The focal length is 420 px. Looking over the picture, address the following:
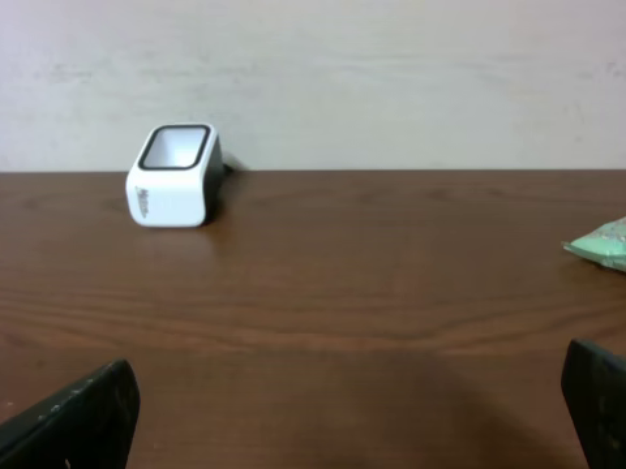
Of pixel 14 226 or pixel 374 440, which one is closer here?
pixel 374 440

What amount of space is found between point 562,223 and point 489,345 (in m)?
0.228

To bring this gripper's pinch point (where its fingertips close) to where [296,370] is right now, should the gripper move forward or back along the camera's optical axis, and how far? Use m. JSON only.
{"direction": "forward", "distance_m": 0.211}

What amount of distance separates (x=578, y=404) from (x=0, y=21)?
704mm

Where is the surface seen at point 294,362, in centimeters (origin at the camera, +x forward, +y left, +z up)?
(31.2, 1.4, -9.4)

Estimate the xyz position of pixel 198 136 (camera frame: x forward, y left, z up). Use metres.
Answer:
(0.501, 0.132, 0.115)

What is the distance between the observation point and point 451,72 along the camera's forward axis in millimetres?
517

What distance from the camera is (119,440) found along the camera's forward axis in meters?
0.091

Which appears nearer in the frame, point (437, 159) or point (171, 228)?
point (171, 228)

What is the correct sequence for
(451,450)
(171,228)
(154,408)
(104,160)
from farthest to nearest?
(104,160) → (171,228) → (154,408) → (451,450)

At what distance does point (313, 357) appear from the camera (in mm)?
316

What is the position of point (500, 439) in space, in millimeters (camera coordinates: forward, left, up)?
(250, -114, -125)

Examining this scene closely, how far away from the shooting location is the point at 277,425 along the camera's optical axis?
0.270 m

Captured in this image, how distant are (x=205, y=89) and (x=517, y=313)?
45.4cm

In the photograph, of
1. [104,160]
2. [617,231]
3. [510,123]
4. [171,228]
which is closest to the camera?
[617,231]

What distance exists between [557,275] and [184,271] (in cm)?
35.4

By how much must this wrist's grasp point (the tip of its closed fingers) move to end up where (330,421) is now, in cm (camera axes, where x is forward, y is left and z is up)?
(17.4, -0.6, -8.5)

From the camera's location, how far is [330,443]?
0.256m

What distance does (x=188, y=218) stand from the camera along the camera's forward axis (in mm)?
484

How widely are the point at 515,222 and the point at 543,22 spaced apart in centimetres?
24.1

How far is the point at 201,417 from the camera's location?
0.279 meters

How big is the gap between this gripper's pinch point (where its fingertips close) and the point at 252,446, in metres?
0.194

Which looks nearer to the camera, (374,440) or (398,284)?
(374,440)

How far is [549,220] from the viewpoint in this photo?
0.462 meters

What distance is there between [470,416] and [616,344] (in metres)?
0.140

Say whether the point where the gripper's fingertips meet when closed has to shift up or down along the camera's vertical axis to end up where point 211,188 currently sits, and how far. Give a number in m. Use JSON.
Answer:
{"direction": "up", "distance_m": 0.088}

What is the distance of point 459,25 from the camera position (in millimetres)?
488
